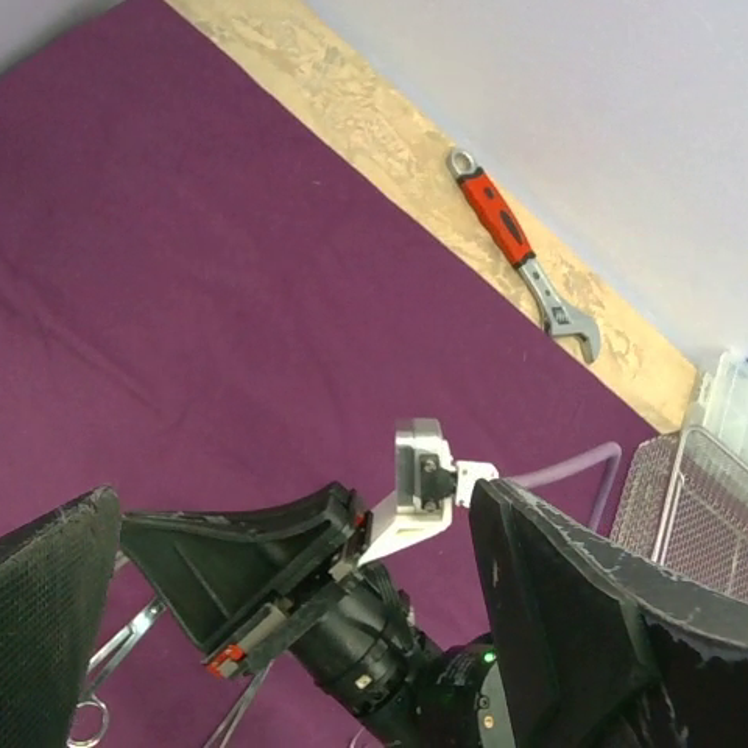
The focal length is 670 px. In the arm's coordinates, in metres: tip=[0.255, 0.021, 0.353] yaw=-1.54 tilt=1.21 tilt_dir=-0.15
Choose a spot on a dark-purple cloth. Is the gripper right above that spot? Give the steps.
Dark-purple cloth: at (127, 303)
Spot straight below the gripper: (105, 569)
Offset right in the image ≈ -0.006 m (measured parallel to the ground, though from here the point appears right of the landing spot)
Offset up in the image ≈ 0.188 m
Image right, in the arm's axes = (cos(yaw), sin(yaw)) = (cos(-1.54), sin(-1.54)) = (0.031, -1.000)
Image up, in the arm's axes = (-sin(yaw), cos(yaw)) = (1.000, 0.031)
Move = offset right × image right + offset up × image up = -0.006 × (0.031, -1.000) + 0.188 × (1.000, 0.031) = (0.188, 0.012) m
Goal = tip + move = (0.255, 0.021) + (0.188, 0.012) = (0.443, 0.033) m
Distance to move = √(0.188² + 0.012²) = 0.188 m
Lined up (within 0.02 m)? 0.188 ≥ 0.02, so no
